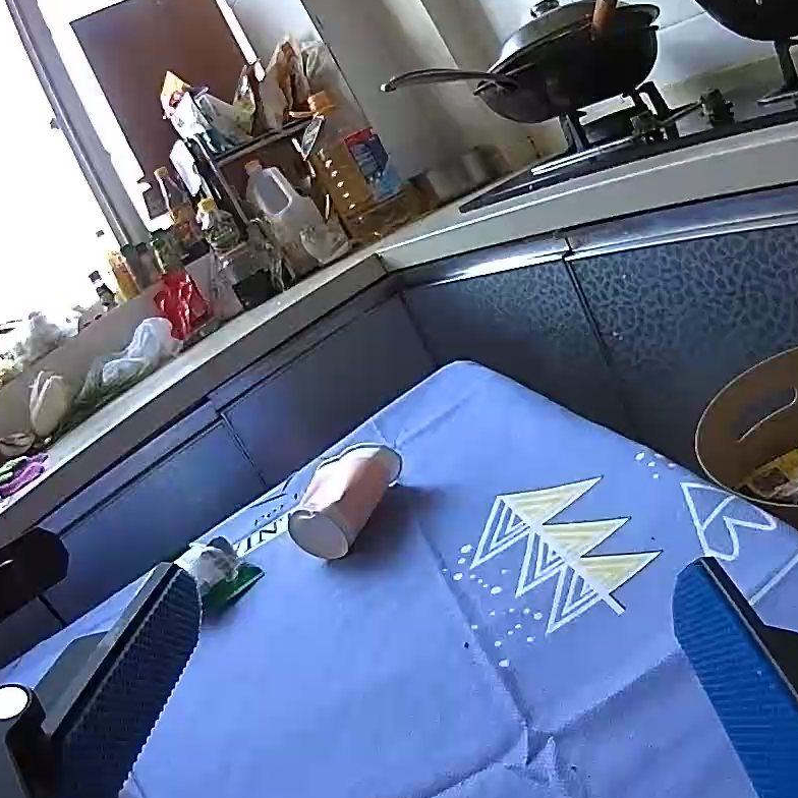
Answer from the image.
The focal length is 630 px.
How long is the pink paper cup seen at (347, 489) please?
Around 100 mm long.
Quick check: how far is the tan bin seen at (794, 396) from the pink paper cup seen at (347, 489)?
About 380 mm.
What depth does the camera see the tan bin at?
Somewhere near 477 mm.
